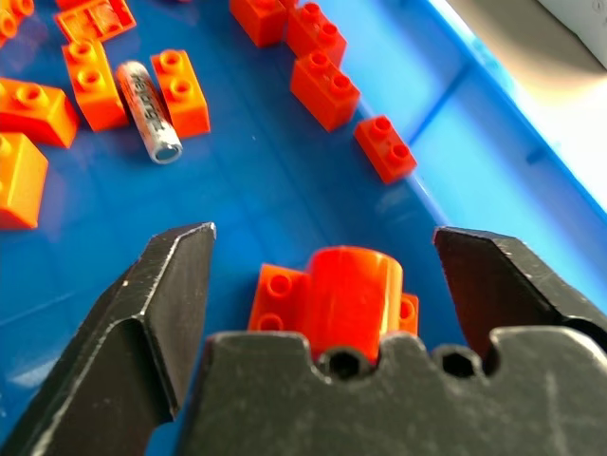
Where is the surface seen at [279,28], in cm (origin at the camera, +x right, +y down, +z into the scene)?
(-1.0, -10.3, 19.4)

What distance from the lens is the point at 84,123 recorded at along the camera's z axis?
16.4 cm

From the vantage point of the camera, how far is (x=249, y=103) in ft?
0.60

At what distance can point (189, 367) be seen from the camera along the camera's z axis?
76 millimetres

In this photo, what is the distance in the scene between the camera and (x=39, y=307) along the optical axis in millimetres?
131

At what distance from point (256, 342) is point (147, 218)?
4.42 inches

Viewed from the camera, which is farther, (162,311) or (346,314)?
(346,314)

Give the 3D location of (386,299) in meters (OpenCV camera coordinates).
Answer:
(0.025, 0.021, 0.109)

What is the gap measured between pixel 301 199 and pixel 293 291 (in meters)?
0.05

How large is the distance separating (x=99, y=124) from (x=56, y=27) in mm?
66

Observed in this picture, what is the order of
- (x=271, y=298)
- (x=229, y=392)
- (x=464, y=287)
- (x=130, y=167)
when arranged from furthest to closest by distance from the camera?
(x=130, y=167)
(x=271, y=298)
(x=464, y=287)
(x=229, y=392)

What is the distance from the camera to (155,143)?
152 millimetres

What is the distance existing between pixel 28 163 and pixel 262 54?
4.77 inches

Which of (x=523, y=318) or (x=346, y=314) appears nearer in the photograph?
(x=523, y=318)

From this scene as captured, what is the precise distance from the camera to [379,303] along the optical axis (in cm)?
10.7

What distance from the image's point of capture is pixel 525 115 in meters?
0.12

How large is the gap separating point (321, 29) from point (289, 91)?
32 mm

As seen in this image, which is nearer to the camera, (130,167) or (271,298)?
(271,298)

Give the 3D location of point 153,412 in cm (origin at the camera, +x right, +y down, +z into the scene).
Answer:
(-2.6, 3.3, 6.6)

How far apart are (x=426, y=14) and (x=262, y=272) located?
114mm

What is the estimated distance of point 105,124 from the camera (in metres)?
0.16

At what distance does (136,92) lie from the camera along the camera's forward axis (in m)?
0.16

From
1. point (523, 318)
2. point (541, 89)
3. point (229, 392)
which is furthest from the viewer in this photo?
point (541, 89)
